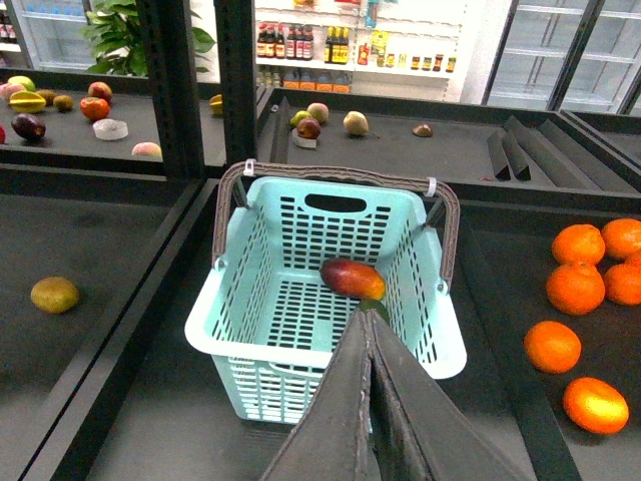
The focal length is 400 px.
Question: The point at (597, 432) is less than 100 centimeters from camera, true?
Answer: yes

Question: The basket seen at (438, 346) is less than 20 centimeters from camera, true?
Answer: no

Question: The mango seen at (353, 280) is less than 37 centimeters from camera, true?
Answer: no

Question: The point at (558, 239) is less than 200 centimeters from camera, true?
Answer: yes

